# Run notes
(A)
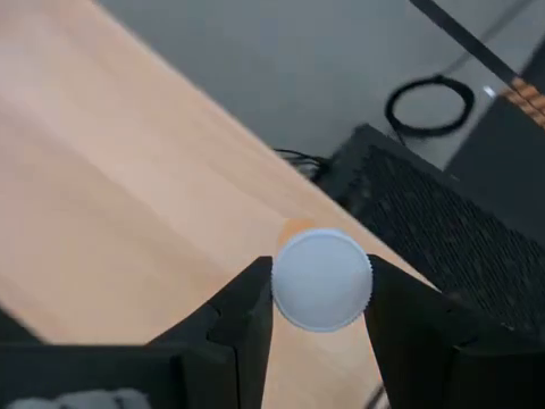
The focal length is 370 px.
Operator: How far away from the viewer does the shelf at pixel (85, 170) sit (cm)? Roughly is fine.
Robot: Around 25 centimeters.
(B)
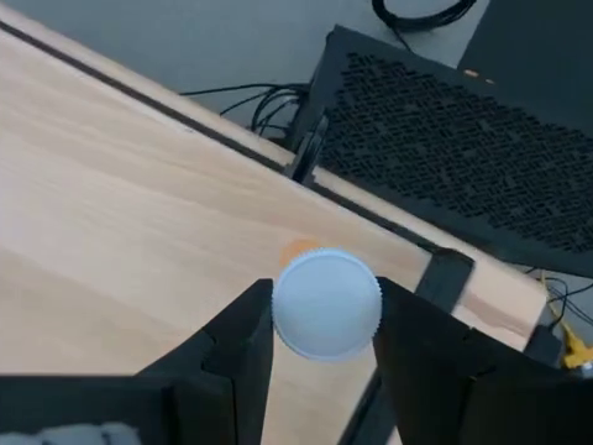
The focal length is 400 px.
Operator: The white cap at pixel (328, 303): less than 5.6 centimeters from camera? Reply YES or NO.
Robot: NO
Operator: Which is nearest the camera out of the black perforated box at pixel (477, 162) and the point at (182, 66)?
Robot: The black perforated box at pixel (477, 162) is the nearer one.
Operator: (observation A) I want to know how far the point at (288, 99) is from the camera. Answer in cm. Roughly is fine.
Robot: It's roughly 131 centimeters from the lens.
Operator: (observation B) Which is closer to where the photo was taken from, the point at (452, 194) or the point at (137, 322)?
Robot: Closer: the point at (137, 322)
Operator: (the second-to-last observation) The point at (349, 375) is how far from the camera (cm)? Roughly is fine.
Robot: It's about 26 centimeters away.
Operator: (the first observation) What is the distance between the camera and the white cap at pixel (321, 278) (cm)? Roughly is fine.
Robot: Close to 9 centimeters.
